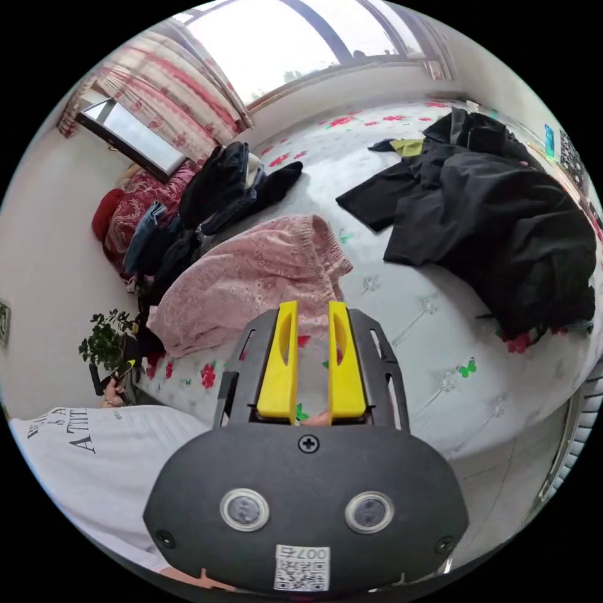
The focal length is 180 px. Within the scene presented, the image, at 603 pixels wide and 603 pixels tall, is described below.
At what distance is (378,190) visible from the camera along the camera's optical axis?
1.373 feet

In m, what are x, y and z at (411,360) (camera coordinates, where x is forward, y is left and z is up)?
(0.261, -0.184, -0.091)

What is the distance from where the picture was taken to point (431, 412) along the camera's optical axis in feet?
0.70

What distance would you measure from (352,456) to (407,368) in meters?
0.28

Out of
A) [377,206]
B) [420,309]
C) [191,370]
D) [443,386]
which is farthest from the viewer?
[191,370]

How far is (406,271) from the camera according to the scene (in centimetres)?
31.6

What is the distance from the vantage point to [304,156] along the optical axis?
730mm

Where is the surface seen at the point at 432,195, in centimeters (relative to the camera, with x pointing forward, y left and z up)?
(29.2, -29.8, 25.8)

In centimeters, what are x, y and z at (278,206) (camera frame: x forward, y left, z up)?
(62.9, 9.8, 40.0)

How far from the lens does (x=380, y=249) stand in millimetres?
361

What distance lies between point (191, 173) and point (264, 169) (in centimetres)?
97.3

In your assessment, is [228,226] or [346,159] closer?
[346,159]

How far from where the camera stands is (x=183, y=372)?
568 millimetres

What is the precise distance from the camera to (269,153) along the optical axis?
997mm

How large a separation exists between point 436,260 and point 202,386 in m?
0.70

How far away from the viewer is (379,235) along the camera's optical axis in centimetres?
37.6

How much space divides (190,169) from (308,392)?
6.713 ft

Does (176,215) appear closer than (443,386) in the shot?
No

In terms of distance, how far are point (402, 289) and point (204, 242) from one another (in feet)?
3.29

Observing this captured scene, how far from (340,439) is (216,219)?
873mm

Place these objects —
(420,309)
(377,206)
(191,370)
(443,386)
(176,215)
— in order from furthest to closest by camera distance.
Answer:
(176,215) > (191,370) > (377,206) > (420,309) > (443,386)

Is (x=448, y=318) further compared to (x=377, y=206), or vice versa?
(x=377, y=206)

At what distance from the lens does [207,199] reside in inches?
22.06
